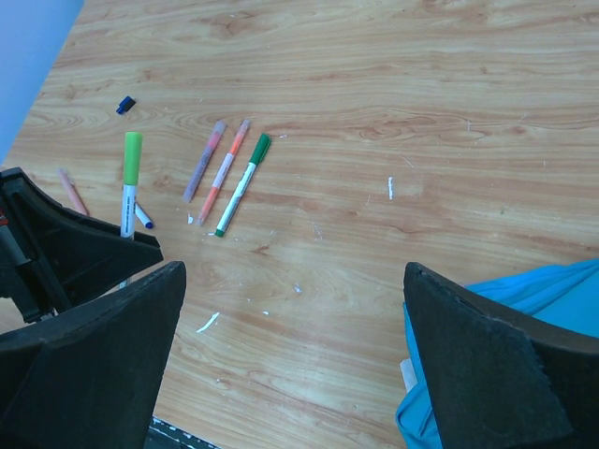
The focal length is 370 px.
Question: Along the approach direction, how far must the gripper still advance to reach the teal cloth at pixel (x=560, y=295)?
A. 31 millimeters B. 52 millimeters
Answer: B

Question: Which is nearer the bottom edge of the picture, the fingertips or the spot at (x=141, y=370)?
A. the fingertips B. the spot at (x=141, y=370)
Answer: B

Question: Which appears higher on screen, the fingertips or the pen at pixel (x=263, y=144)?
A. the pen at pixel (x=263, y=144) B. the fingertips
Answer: A

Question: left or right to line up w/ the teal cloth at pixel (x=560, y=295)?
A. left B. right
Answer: B

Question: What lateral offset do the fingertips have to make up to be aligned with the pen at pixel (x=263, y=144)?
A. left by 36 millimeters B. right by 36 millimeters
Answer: A

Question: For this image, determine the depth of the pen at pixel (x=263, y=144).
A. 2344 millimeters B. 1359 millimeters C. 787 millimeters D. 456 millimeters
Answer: D

